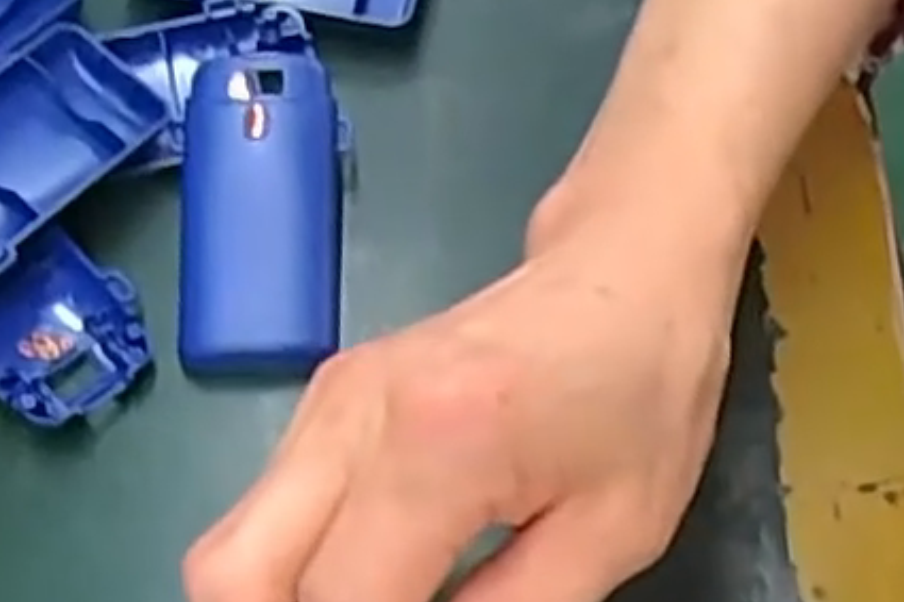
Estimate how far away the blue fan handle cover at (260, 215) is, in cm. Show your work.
Edge pixels: (260, 51), (260, 379)
Real size ≈ 9.3 cm
Apparent size = 379 - 51 = 328 px
Focal length ≈ 1320 px
Distance from the camera = focal length * real size / apparent size = 1320 * 9.3 / 328 = 37.4 cm
